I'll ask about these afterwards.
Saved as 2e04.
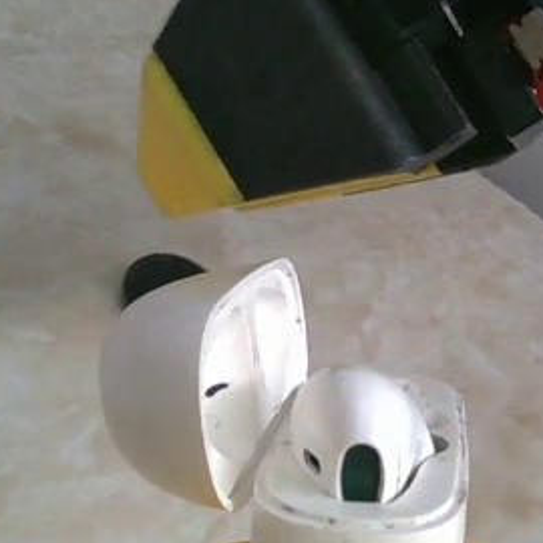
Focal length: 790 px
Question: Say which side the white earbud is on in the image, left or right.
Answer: Right

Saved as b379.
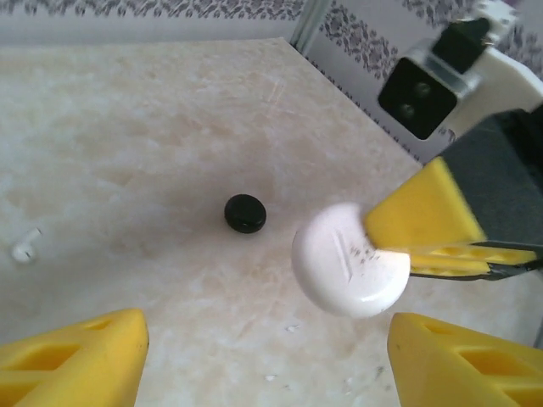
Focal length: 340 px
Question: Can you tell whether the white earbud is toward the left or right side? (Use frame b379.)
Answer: Left

